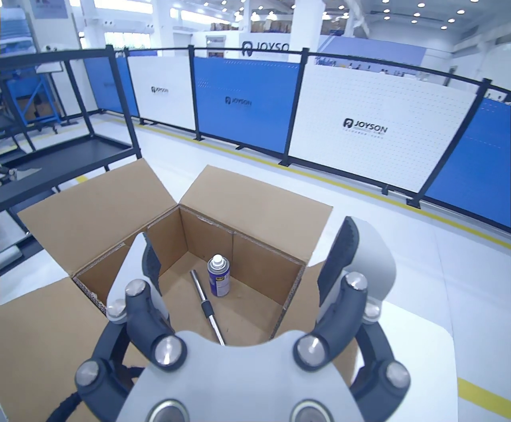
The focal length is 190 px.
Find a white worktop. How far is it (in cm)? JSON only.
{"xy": [407, 359], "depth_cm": 34.5}
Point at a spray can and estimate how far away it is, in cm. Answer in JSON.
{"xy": [218, 278], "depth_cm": 35.8}
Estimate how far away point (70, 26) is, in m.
2.58
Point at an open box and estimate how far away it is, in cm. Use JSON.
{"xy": [272, 263], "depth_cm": 36.1}
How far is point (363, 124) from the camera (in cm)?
186.9
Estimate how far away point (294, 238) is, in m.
0.34
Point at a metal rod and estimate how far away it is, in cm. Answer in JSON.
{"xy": [205, 303], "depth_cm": 39.0}
